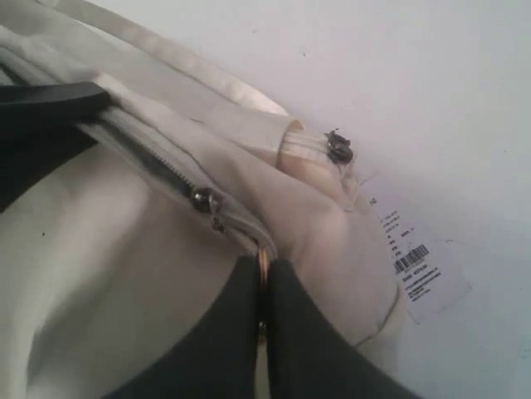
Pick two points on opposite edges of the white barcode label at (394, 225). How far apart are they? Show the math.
Actual size: about 10.8 cm
Opposite edges: (367, 180), (445, 307)
Size in the image = sqrt((445 - 367)^2 + (307 - 180)^2) = 149 px
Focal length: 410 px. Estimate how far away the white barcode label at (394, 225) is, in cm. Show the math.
Distance from the camera = focal length * actual size / size in the image = 410 * 10.8 / 149 = 29.7 cm
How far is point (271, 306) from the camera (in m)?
0.095
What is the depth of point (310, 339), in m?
0.077
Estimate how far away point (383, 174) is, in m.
0.327
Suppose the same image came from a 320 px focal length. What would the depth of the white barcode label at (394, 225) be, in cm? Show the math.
Distance from the camera = focal length * actual size / size in the image = 320 * 10.8 / 149 = 23.2 cm
